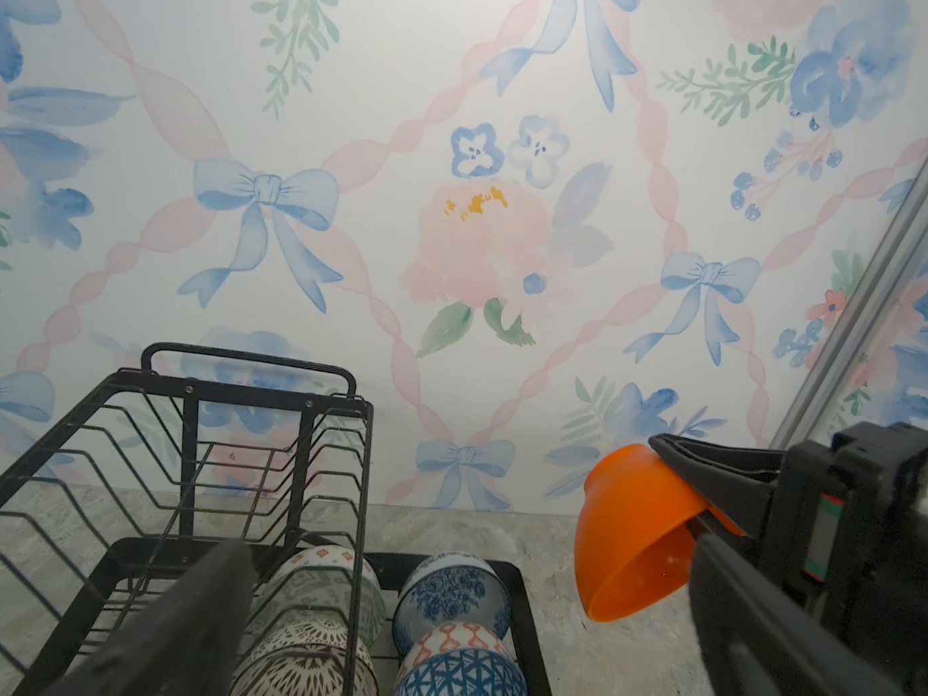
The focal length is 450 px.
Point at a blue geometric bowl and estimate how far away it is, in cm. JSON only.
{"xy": [470, 672], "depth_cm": 36.0}
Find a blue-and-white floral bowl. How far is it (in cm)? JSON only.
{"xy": [452, 587], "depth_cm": 43.6}
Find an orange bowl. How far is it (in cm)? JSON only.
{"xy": [636, 542], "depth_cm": 21.8}
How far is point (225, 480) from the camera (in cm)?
59.0
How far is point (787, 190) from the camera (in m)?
0.582
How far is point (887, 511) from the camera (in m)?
0.157
